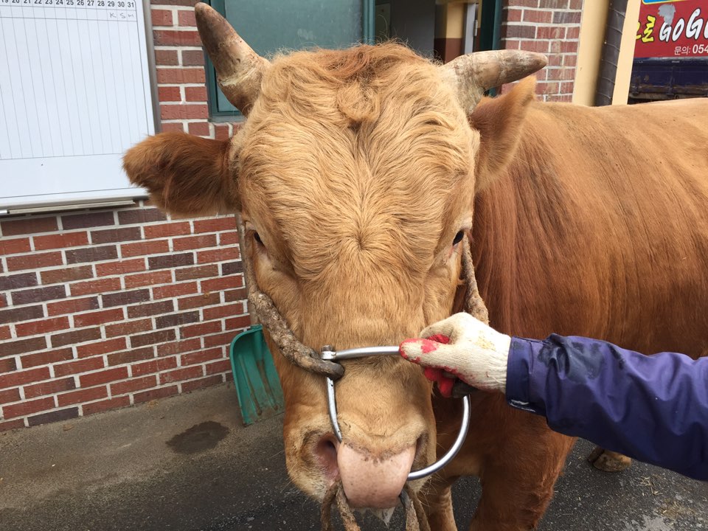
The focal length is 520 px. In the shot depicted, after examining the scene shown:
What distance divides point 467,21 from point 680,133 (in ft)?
14.9

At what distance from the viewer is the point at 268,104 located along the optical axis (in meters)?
1.71

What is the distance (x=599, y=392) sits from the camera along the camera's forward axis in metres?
1.34

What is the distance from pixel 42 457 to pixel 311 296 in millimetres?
2933

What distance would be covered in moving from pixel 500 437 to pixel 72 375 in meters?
2.99

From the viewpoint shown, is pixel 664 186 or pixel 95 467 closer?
pixel 664 186

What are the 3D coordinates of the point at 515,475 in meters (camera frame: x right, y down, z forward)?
(0.69, 0.90, 2.21)

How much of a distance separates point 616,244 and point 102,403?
354 cm

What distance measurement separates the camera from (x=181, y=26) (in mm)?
3398

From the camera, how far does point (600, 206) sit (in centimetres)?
236

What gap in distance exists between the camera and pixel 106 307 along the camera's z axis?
365 cm

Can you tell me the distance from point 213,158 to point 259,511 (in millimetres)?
2147

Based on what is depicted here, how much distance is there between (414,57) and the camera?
1.84 meters

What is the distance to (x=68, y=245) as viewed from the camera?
3.44m

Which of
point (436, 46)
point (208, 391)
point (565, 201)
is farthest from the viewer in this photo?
point (436, 46)

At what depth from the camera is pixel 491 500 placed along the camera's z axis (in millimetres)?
2314

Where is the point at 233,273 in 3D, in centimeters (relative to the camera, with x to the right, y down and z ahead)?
(-94, 7, 402)

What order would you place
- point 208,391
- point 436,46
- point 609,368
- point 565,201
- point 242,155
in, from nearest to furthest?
1. point 609,368
2. point 242,155
3. point 565,201
4. point 208,391
5. point 436,46

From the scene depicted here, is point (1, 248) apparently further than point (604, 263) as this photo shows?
Yes

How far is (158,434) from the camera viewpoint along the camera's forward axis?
3635mm

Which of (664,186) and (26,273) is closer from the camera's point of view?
(664,186)

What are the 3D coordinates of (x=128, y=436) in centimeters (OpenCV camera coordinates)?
(-156, 119, 360)

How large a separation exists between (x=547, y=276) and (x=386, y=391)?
1.12 meters
